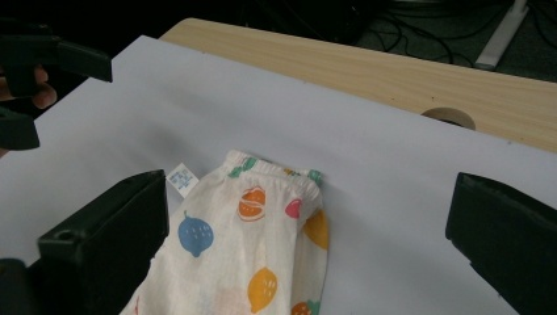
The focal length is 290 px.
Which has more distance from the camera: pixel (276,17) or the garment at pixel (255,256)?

pixel (276,17)

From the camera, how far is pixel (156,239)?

approx. 7.8 centimetres

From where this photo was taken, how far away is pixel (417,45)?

approx. 128.8 centimetres

